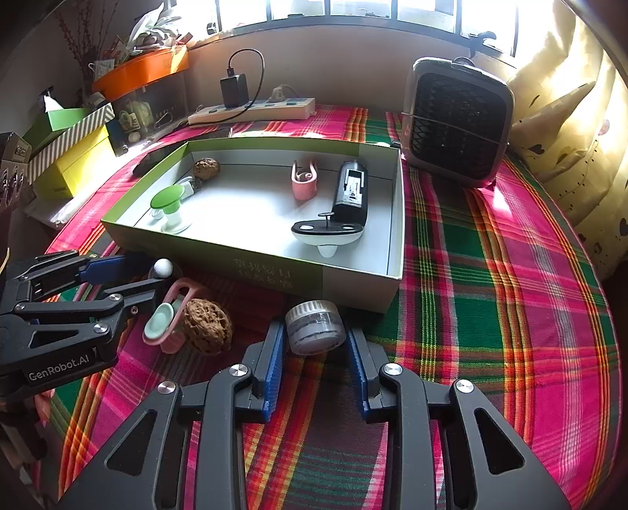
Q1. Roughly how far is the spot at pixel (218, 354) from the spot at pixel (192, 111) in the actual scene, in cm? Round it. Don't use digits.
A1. Sixty-eight centimetres.

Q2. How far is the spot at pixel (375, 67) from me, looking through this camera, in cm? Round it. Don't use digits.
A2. Thirty-seven centimetres.

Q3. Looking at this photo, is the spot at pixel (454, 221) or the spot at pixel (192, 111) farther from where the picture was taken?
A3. The spot at pixel (192, 111).

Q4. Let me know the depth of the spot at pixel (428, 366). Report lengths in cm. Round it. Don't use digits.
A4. Eleven centimetres.

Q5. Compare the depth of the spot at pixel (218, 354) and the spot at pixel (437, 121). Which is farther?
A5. The spot at pixel (437, 121).

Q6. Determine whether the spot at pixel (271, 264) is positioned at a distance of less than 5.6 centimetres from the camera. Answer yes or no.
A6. No.

